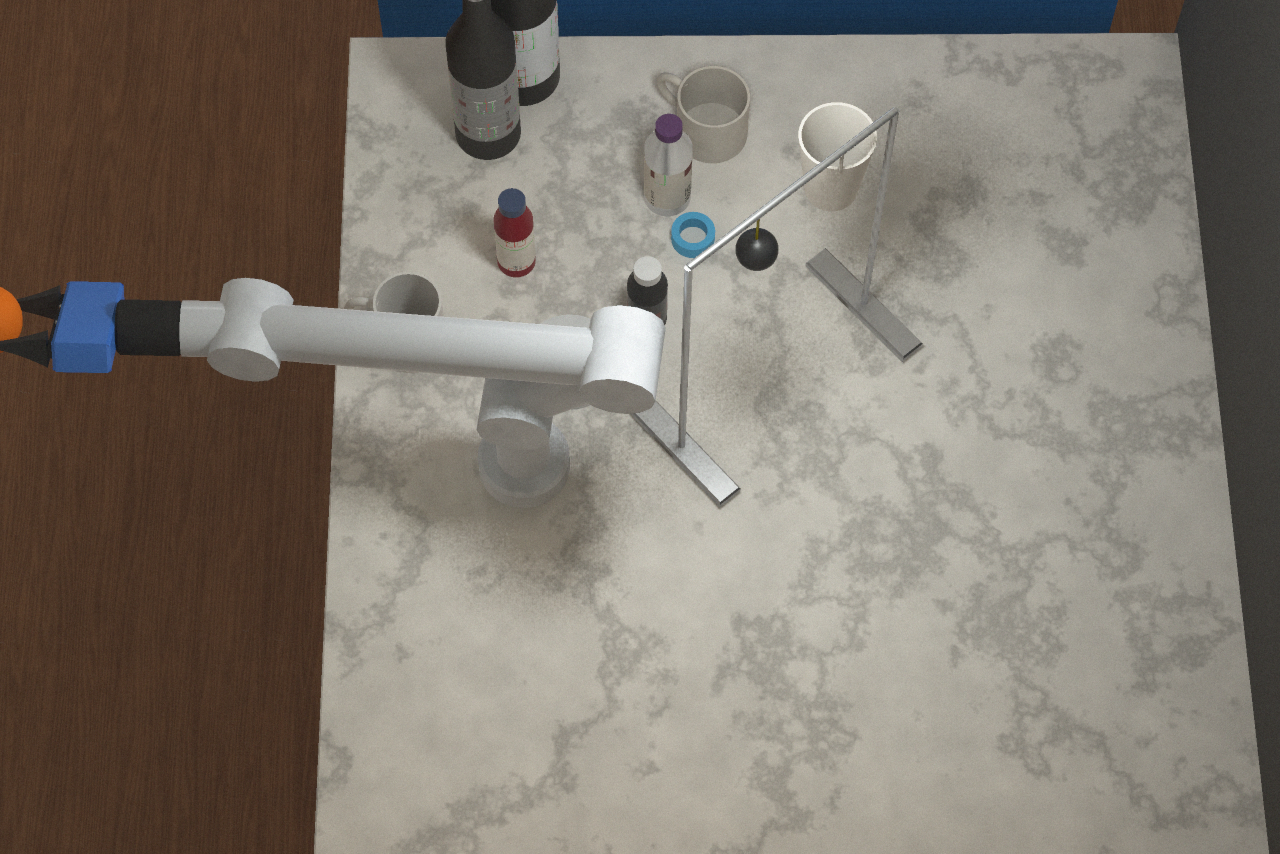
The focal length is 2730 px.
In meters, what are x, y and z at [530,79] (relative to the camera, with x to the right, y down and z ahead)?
(-0.125, -0.397, 3.114)

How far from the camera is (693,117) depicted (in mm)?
3151

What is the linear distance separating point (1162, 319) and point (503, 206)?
0.747 meters

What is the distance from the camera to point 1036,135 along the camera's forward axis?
314.7cm

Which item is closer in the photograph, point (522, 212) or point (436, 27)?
point (522, 212)

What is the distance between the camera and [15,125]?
4109mm

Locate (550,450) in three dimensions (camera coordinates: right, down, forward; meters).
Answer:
(-0.096, 0.025, 2.934)

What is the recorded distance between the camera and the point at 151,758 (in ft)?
12.069

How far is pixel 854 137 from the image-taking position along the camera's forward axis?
2662 mm

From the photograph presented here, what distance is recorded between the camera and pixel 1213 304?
119.03 inches

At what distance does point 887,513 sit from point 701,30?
1053 millimetres

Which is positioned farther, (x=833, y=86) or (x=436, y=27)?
(x=436, y=27)

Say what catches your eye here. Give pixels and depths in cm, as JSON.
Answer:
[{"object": "bottle", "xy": [668, 167], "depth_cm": 300.3}, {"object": "mug", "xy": [711, 111], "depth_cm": 315.5}]

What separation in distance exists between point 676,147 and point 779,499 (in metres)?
0.403

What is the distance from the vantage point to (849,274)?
3.054 metres

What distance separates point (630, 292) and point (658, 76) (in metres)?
0.297

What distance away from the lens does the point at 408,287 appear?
2982mm

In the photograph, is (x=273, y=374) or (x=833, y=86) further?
(x=833, y=86)
